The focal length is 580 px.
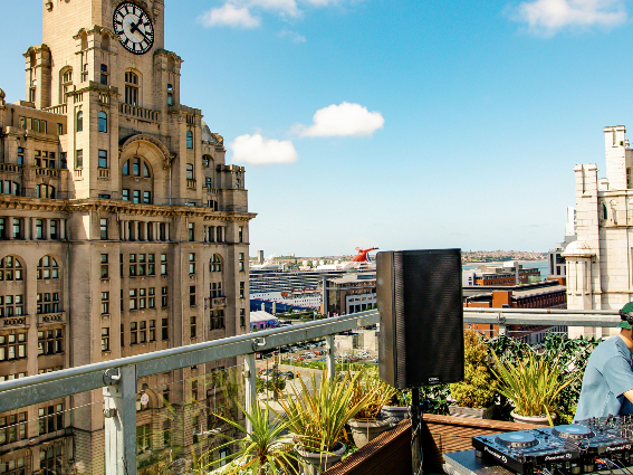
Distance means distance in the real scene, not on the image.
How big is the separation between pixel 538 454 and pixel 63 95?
39605mm

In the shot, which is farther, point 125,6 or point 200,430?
point 125,6

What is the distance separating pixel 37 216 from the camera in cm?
3284

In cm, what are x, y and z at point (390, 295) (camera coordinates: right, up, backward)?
(38, -30, -293)

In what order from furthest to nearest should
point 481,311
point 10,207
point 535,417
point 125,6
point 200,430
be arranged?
point 125,6 → point 10,207 → point 481,311 → point 535,417 → point 200,430

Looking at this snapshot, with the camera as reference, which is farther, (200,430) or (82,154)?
(82,154)

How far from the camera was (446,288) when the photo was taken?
3.00 meters

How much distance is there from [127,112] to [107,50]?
3722 mm

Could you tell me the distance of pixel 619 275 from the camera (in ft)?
58.9

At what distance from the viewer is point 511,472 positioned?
2.36 metres

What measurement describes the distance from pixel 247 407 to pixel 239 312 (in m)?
40.7

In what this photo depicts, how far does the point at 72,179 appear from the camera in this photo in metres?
34.5

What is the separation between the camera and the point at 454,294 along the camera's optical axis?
3.03 metres

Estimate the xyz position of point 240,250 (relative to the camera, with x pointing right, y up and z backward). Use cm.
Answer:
(-565, -103, -4379)

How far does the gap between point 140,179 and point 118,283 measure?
6.82 m

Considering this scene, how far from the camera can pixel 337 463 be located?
3555 mm

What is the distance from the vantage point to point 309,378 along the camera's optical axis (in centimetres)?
393

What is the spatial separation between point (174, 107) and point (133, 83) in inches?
117

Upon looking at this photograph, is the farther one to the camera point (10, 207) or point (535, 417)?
point (10, 207)

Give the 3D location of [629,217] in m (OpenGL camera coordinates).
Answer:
(10.05, 0.64, -18.00)

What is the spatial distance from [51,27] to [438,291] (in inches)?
1610

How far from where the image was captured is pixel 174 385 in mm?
3272

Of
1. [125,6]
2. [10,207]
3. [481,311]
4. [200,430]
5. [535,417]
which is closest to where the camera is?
[200,430]
